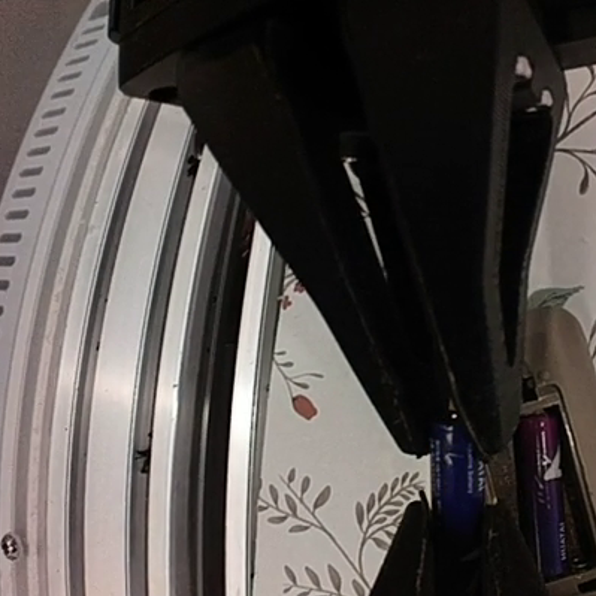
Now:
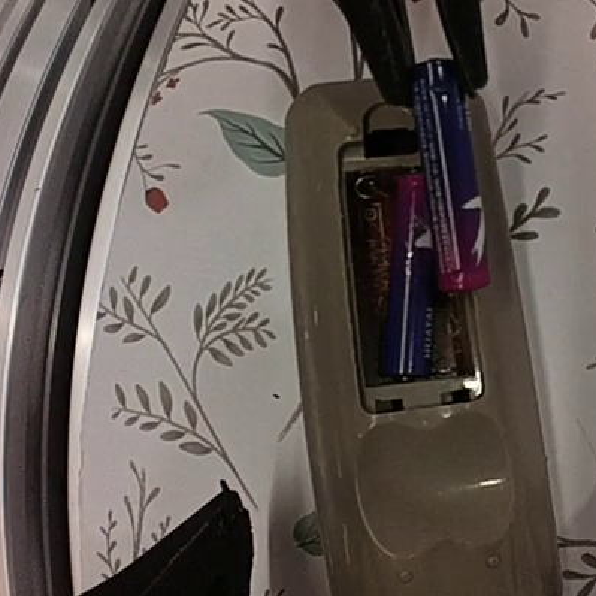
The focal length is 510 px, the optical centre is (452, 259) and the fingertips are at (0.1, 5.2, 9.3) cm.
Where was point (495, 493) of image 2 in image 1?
out of view
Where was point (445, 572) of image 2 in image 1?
out of view
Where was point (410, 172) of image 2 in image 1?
[532, 416]
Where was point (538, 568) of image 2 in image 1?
out of view
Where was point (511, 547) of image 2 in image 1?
out of view
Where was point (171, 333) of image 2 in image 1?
[334, 525]
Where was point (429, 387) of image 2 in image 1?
[568, 582]
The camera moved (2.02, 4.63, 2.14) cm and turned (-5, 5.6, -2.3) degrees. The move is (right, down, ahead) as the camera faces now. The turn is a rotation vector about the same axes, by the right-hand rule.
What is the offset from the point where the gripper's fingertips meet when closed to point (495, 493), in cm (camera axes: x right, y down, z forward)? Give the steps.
Match in image 1: out of view, so can't triangulate
Depth by eye ≈ 9.0 cm
Right of the camera ≈ 0.8 cm
Down from the camera ≈ 4.5 cm
From the fingertips = (right, down, depth) − fingertips = (0.8, 4.5, 9.0) − (0.1, 5.2, 9.3) = (0.7, -0.7, -0.3) cm
Between the fingers? yes
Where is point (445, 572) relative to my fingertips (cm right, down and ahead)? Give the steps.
Match in image 1: out of view, so can't triangulate
Depth by eye ≈ 8.5 cm
Right of the camera ≈ -0.1 cm
Down from the camera ≈ 6.0 cm
From the fingertips = (right, down, depth) − fingertips = (-0.1, 6.0, 8.5) − (0.1, 5.2, 9.3) = (-0.2, 0.8, -0.8) cm
Between the fingers? yes
